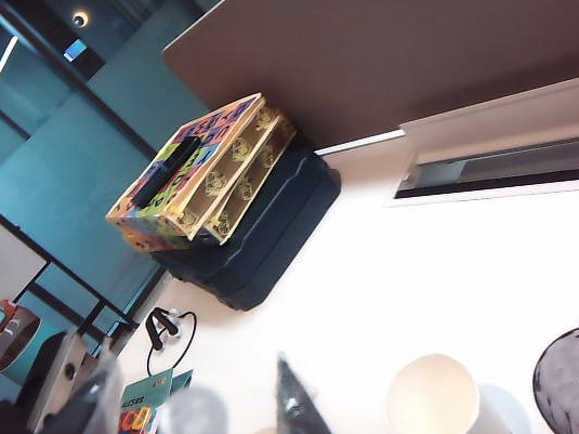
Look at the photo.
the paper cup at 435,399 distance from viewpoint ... 0.388 m
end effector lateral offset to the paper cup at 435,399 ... 0.158 m to the right
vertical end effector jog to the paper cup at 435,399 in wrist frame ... 0.271 m down
